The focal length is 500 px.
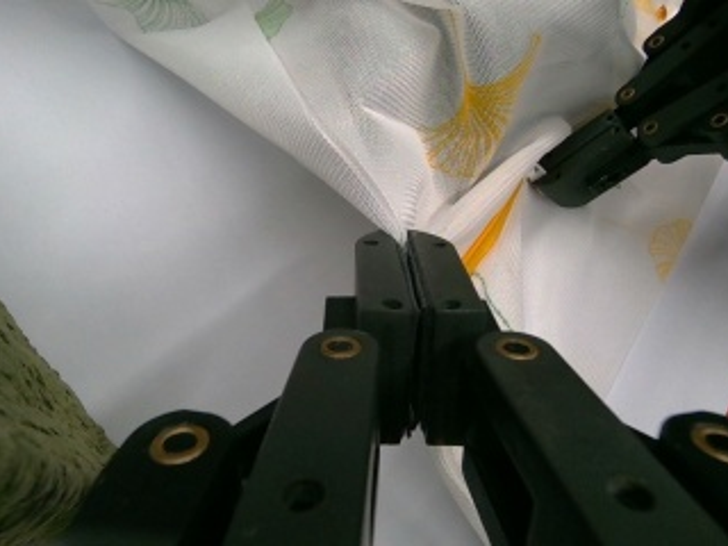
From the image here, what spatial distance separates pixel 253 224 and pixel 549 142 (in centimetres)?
12.1

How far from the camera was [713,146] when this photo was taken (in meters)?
0.17

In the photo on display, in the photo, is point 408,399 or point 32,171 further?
point 32,171

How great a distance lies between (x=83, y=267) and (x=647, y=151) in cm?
20.2

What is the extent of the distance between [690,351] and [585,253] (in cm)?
6.4

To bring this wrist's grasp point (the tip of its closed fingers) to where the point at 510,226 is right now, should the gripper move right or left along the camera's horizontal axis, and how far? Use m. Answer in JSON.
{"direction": "right", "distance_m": 0.049}

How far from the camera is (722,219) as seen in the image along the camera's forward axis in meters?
0.27

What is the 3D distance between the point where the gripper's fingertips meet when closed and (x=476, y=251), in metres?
0.08

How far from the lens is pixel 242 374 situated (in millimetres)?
160

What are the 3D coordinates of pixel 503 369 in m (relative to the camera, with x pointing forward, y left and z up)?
(0.069, -0.020, -0.014)

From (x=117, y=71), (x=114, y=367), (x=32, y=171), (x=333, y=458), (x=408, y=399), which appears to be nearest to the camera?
(x=333, y=458)

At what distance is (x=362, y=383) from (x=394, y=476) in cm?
10.6

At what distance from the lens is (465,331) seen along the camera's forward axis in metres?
0.08

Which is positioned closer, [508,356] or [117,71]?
[508,356]

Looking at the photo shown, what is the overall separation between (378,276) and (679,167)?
0.826 feet

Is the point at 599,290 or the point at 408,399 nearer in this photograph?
the point at 408,399

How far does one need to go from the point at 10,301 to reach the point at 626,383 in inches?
8.86

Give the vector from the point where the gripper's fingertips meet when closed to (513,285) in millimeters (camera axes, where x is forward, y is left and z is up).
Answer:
(83, -48, -3)

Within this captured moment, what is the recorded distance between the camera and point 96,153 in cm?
18.0

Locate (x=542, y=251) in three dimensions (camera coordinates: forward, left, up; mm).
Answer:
(213, -78, 9)

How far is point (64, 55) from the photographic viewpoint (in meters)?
0.20

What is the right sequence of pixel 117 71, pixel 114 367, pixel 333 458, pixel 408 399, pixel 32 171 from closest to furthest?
pixel 333 458, pixel 408 399, pixel 114 367, pixel 32 171, pixel 117 71

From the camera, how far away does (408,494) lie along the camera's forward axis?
15.7 cm

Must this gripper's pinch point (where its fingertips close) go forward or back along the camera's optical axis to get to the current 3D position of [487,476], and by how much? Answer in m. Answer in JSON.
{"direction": "back", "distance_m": 0.038}

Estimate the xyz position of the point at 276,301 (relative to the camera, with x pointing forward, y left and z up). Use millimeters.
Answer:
(175, 31, -10)

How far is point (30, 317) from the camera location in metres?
0.15

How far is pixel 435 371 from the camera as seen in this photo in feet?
0.27
